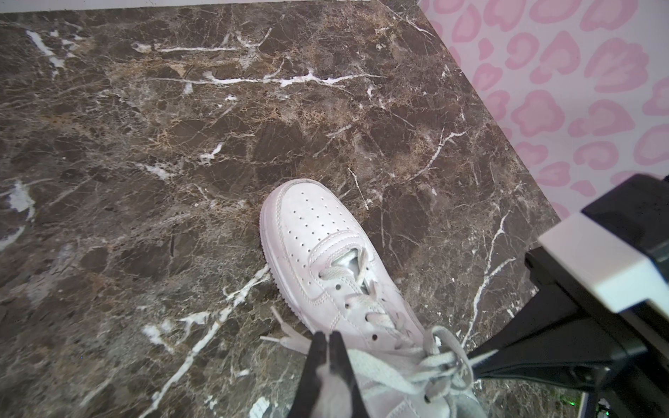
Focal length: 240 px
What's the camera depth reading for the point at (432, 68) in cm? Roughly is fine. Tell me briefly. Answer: 47 cm.
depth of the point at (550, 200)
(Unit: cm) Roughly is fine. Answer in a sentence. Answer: It's roughly 57 cm from the lens.
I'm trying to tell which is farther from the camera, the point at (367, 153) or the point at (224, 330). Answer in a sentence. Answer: The more distant is the point at (367, 153).
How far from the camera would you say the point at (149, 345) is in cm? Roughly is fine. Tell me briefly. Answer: 17 cm.
